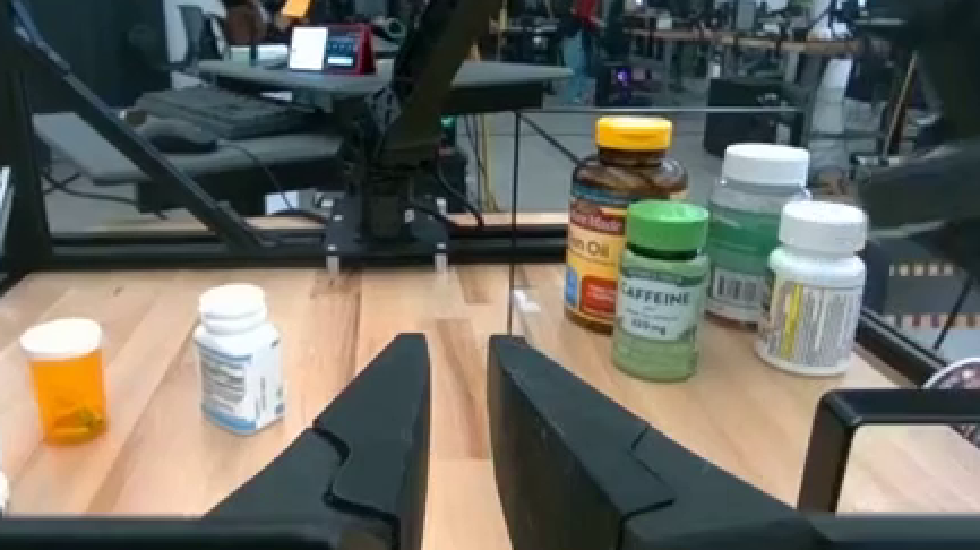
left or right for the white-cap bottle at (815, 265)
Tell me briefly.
Should be right.

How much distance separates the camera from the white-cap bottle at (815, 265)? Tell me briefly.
40.8 centimeters, roughly.

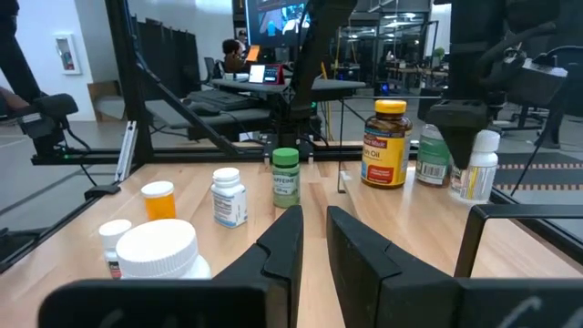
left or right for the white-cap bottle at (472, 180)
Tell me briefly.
Should be right.

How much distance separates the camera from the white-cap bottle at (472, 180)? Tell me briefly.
40.4 centimeters, roughly.

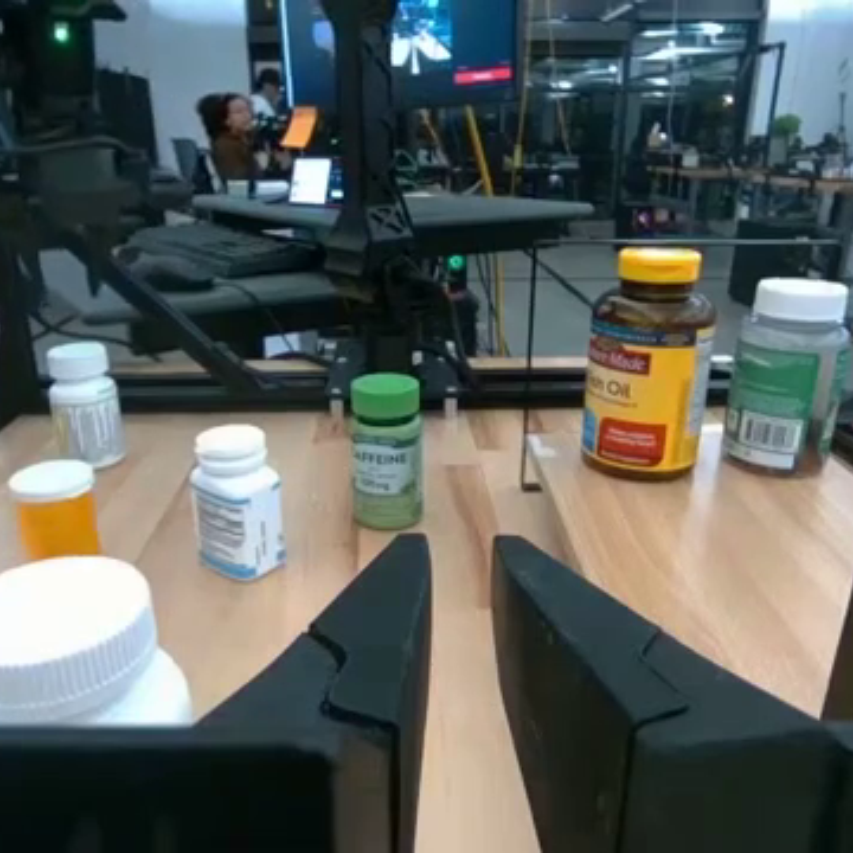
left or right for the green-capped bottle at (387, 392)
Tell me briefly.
Should be left.

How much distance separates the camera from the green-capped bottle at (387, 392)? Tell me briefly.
48.7 centimeters, roughly.

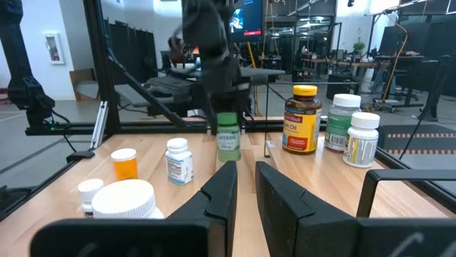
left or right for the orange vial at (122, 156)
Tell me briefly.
Should be left.

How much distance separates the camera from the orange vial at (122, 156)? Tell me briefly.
42.9 centimeters, roughly.

